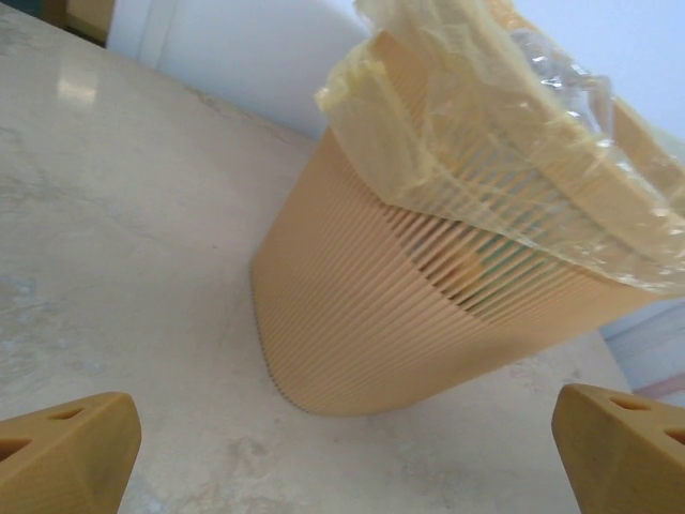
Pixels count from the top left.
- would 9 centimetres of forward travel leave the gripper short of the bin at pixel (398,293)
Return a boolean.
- True
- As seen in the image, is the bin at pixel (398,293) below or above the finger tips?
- Above
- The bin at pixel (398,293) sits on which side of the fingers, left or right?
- Right
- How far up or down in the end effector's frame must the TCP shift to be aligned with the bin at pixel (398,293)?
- Down by 5.9 centimetres
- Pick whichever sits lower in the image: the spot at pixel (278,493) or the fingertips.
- The spot at pixel (278,493)
